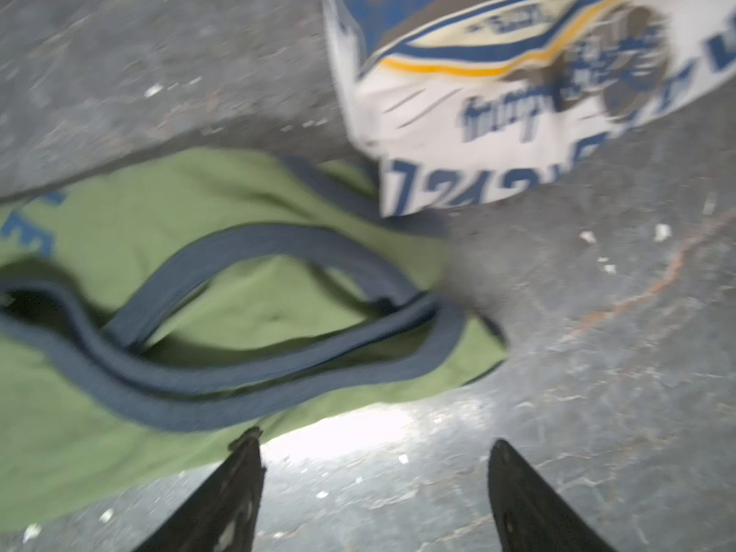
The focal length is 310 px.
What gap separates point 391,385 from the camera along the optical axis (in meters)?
0.189

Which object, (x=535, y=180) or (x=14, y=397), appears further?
(x=14, y=397)

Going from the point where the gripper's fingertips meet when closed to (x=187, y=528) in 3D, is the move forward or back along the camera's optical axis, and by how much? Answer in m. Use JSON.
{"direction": "back", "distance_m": 0.031}

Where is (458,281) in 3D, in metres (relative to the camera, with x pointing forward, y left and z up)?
(0.192, -0.057, -0.003)

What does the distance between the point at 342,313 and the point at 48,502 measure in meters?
0.221

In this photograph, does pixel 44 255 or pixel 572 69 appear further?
pixel 44 255

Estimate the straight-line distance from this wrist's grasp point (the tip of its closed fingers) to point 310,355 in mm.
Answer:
104

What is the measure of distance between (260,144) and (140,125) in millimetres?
70

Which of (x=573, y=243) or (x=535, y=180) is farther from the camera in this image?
(x=573, y=243)

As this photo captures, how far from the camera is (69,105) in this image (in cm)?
18.7

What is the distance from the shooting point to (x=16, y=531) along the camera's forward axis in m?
0.211

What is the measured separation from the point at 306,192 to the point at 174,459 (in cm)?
18.0

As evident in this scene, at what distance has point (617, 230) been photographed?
0.614ft

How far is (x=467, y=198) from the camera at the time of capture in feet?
0.522

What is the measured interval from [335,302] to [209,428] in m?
0.101

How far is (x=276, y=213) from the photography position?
17.7 centimetres

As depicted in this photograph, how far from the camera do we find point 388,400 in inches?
7.57

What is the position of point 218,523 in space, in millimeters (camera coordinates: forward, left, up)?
(69, 33, -51)

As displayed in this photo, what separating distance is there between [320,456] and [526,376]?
0.466 feet

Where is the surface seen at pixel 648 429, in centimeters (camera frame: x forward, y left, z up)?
(19.8, -18.7, -9.6)

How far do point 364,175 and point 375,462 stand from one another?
17.0cm

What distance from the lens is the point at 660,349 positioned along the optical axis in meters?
0.193

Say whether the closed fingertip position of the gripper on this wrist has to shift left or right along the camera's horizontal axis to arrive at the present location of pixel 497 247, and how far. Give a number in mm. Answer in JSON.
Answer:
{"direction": "right", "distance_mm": 78}

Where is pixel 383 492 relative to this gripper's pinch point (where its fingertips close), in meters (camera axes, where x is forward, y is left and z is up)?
(0.110, -0.008, -0.084)

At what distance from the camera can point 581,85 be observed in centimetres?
13.8
